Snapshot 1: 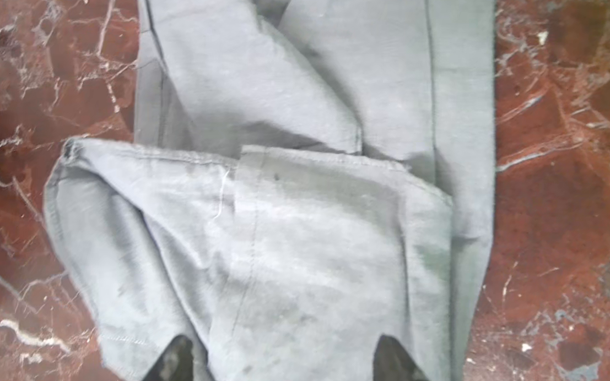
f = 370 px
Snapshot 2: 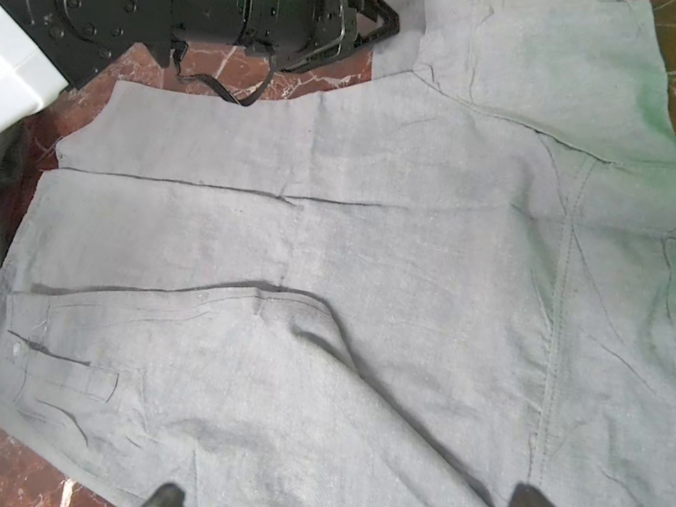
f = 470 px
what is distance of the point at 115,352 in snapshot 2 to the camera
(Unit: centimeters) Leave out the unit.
41.7
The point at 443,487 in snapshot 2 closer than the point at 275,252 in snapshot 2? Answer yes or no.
Yes
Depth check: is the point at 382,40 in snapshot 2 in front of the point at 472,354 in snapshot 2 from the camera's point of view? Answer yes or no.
No
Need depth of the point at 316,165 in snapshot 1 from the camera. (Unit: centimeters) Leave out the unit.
23.0
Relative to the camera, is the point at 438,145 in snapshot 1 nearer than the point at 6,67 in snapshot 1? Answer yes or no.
Yes
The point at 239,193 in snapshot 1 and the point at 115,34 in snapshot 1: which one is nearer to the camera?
point at 239,193 in snapshot 1
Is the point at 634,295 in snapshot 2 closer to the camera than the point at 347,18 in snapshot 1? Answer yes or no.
No
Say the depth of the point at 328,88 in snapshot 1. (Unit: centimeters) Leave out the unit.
23.2
